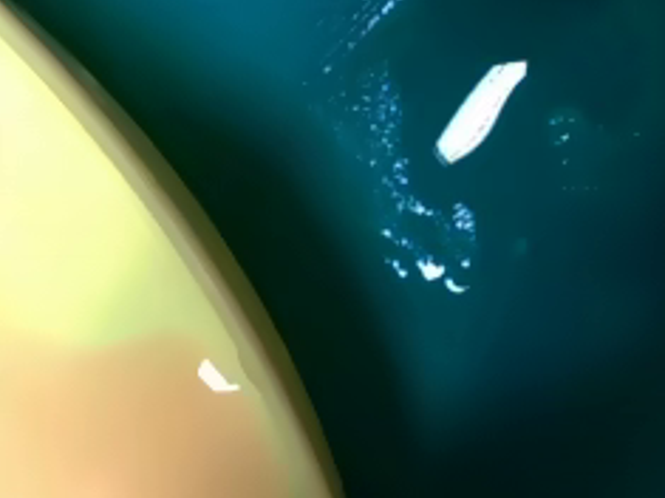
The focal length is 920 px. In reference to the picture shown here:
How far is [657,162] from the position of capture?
7.6 centimetres

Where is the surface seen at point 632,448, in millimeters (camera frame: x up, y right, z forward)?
(-18, 28, 82)

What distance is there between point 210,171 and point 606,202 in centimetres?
3.6

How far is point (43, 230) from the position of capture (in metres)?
0.089

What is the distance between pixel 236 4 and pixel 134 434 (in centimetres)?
4.2

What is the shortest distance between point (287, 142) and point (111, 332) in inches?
0.99

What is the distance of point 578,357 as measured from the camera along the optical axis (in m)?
0.082

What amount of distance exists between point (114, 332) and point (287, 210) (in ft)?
0.068

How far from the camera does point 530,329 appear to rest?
0.270 ft

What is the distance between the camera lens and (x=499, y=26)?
0.077 metres

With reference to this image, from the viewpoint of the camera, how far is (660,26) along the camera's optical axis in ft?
0.242

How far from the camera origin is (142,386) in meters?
0.090

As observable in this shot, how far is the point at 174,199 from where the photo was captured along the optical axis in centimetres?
8.6

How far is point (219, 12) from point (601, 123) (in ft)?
0.113

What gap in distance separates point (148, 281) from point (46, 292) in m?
0.011

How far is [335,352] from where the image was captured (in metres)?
0.087

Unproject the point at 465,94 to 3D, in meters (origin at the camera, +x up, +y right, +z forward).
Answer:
(0.013, 0.011, 0.079)

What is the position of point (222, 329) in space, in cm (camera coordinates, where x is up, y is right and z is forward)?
(-0.8, -1.0, 8.6)
